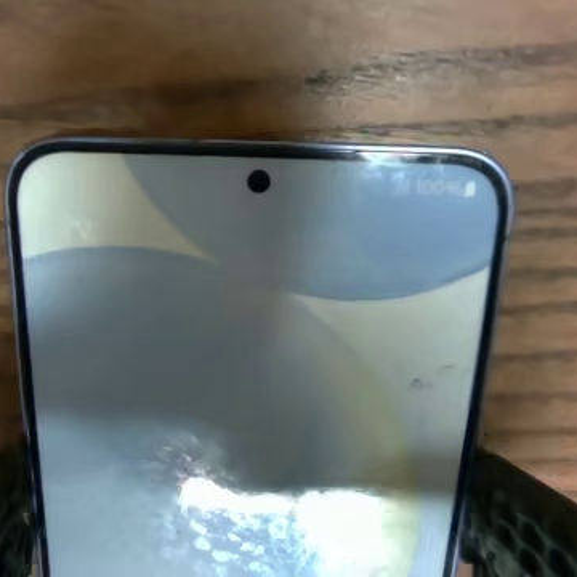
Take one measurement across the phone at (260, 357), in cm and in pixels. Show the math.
True size ≈ 7.7 cm
Opposite edges: (20, 357), (488, 357)
Size in the image = 488 - 20 = 468 px
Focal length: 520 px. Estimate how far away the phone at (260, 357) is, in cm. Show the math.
Depth = focal length · true size / size in the image = 520 · 7.7 / 468 = 8.6 cm
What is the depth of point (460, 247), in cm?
7.9
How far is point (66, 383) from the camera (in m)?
0.085
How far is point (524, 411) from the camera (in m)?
0.095
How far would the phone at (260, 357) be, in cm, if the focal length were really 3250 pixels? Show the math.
Depth = focal length · true size / size in the image = 3250 · 7.7 / 468 = 53.5 cm
